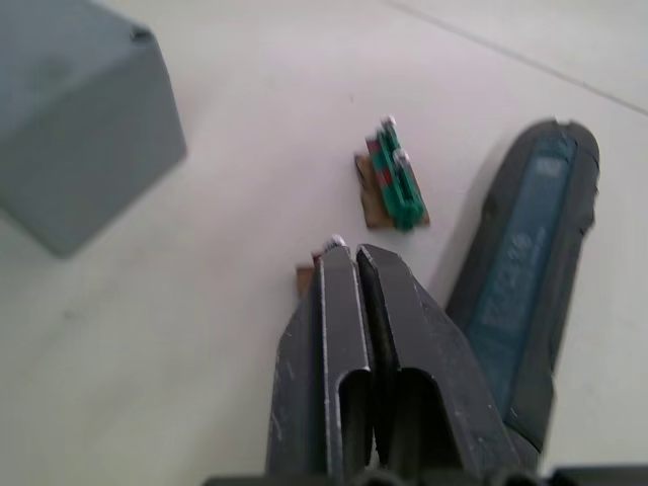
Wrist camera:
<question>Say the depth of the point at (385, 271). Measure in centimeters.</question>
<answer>7.7 centimeters</answer>
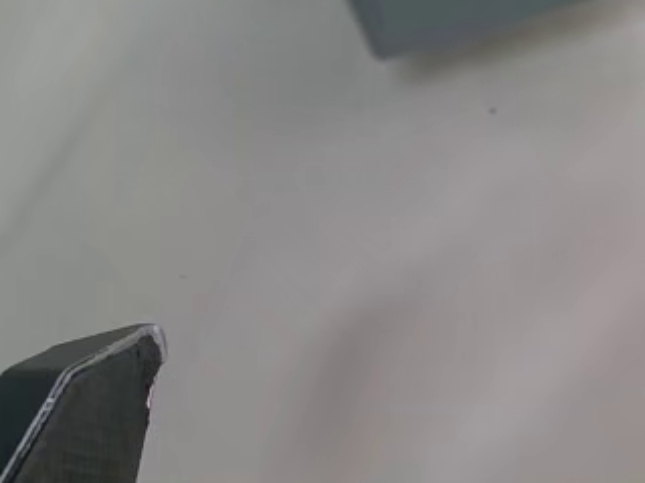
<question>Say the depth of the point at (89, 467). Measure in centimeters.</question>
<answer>7.8 centimeters</answer>
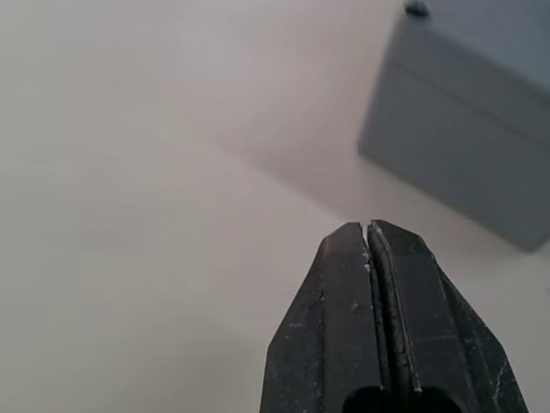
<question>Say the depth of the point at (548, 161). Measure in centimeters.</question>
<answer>13.8 centimeters</answer>
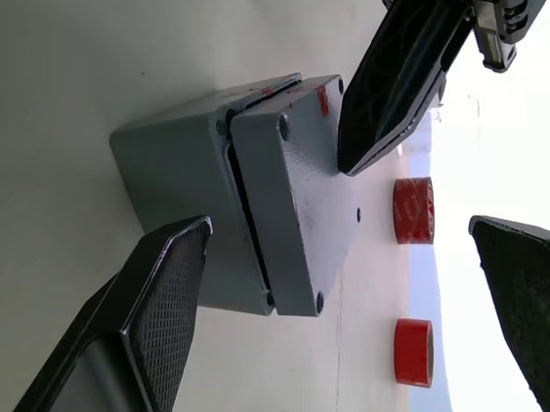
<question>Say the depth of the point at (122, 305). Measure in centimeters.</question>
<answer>6.2 centimeters</answer>
